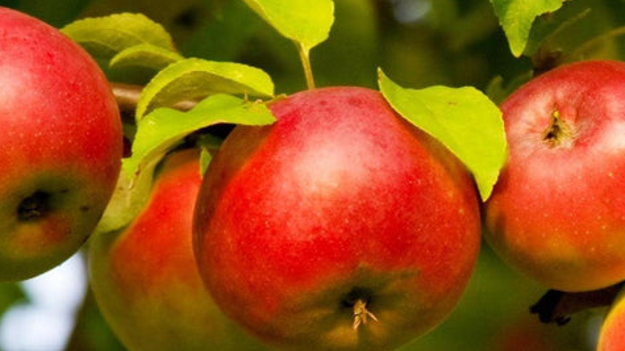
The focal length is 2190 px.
estimated depth of the apple tree leaf at column 163, row 141 (mm) = 576
the ripe red apple at column 337, row 226 camera distance (mm) = 570
the point at column 192, row 308 depth estimate (mm) = 662
the sunlit leaf at column 203, row 83 depth from viewpoint (mm) = 591
the point at column 248, row 180 depth (from camera) (mm) = 579
